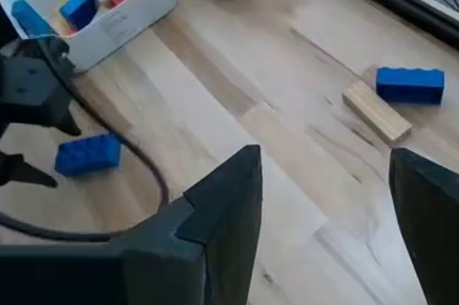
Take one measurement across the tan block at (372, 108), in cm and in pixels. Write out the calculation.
Real span: about 7.8 cm
Endpoints: (348, 85), (403, 138)
Span in pixels = sqrt((403 - 348)^2 + (138 - 85)^2) = 76 px
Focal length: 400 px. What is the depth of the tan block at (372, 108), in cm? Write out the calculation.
Depth = focal length * real span / span in pixels = 400 * 7.8 / 76 = 41.1 cm
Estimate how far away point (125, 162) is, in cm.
43.1
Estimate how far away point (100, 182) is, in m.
0.422
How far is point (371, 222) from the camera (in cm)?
34.5
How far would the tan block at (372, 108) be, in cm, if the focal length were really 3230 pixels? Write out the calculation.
Depth = focal length * real span / span in pixels = 3230 * 7.8 / 76 = 331.5 cm
